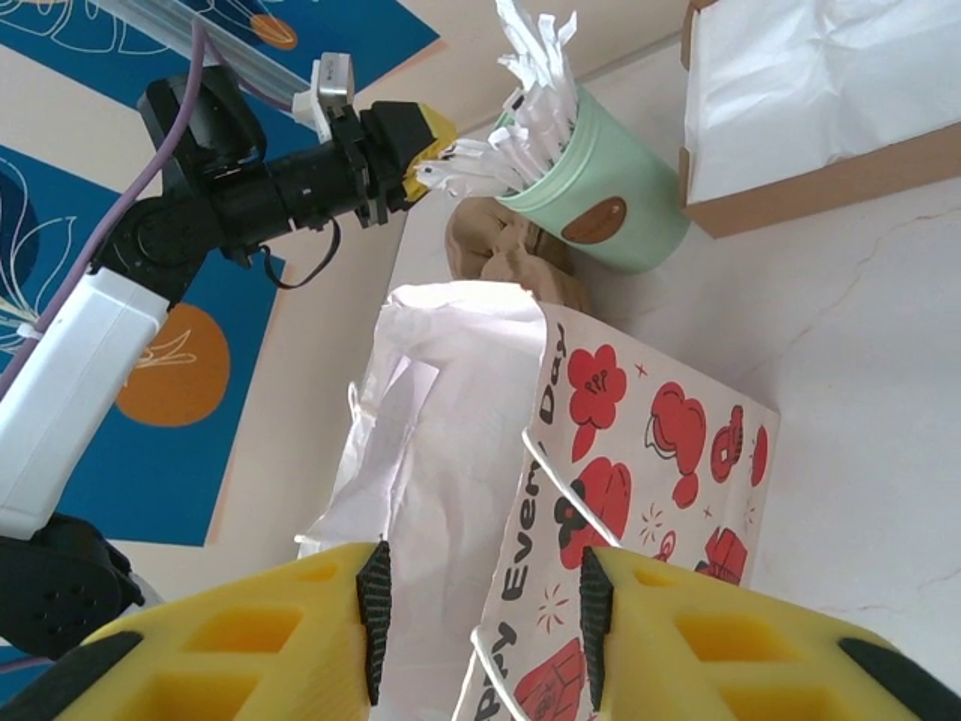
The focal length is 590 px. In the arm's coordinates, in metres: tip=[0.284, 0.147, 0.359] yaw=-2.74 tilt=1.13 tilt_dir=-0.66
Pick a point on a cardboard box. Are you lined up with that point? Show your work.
Cardboard box: pixel (925, 158)
Spot straight below the gripper: (958, 622)
Offset right in the image ≈ 0.064 m, after correcting for the viewing angle (in raw pixels, the point is left of the landing spot)
Offset up in the image ≈ 0.258 m
Image right, in the arm's axes = (cos(yaw), sin(yaw)) = (cos(-2.74), sin(-2.74)) = (-0.920, -0.391)
Image up, in the arm's axes = (-sin(yaw), cos(yaw)) = (0.391, -0.920)
Move = offset right × image right + offset up × image up = 0.064 × (-0.920, -0.391) + 0.258 × (0.391, -0.920) = (0.042, -0.262) m
New position = tip + move = (0.284, 0.147) + (0.042, -0.262) = (0.326, -0.115) m
Length of the move = √(0.042² + (-0.262)²) = 0.265 m
Lined up (within 0.02 m)? 0.265 ≥ 0.02, so no
